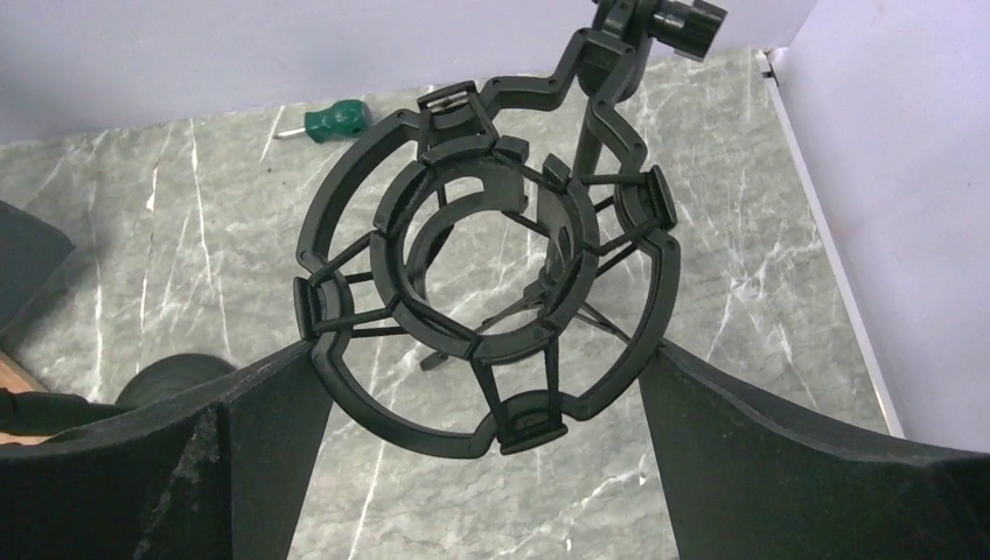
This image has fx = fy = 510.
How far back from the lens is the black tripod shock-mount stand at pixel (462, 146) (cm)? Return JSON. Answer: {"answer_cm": 13.7}
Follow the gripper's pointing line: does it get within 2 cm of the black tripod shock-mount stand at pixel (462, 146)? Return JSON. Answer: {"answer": false}
